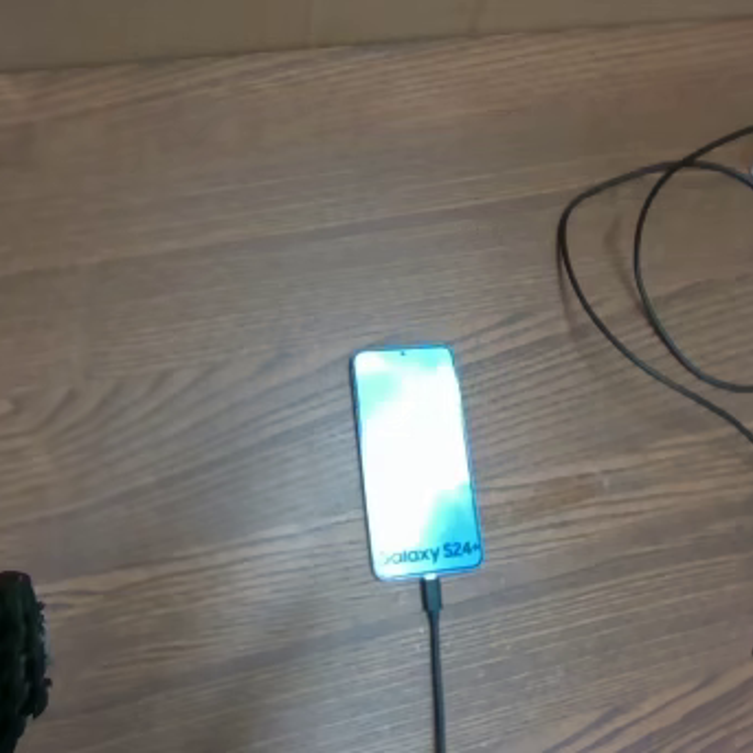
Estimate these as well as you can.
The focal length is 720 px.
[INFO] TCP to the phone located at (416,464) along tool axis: 0.340m
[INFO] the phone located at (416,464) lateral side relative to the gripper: right
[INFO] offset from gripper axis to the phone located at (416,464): right: 0.020m and down: 0.210m
